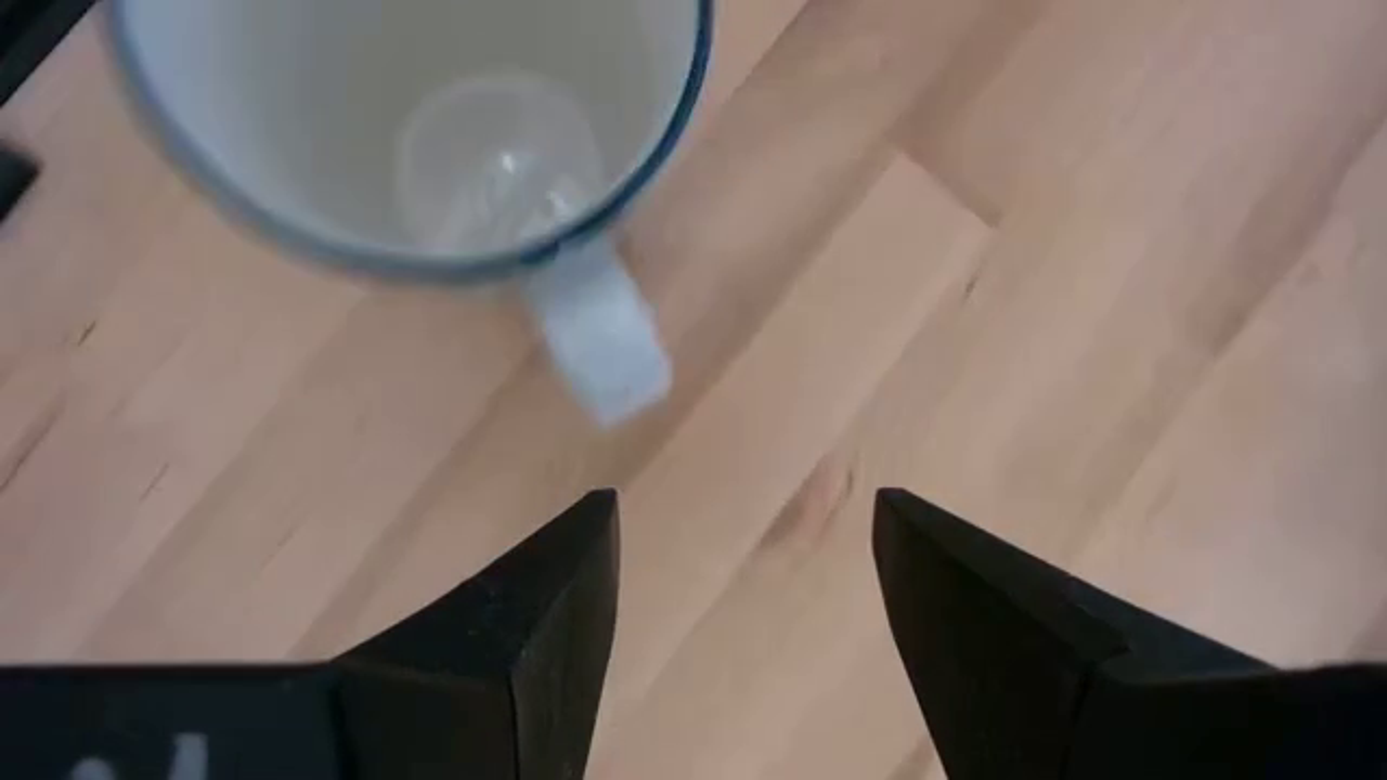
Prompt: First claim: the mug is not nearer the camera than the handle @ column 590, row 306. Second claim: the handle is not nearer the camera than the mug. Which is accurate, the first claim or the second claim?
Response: the first claim

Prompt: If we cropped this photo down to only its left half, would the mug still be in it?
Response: yes

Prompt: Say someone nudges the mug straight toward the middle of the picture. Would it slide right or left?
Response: right

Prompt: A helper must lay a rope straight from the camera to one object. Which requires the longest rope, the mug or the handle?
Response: the mug

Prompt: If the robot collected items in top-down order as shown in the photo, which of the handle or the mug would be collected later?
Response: the handle

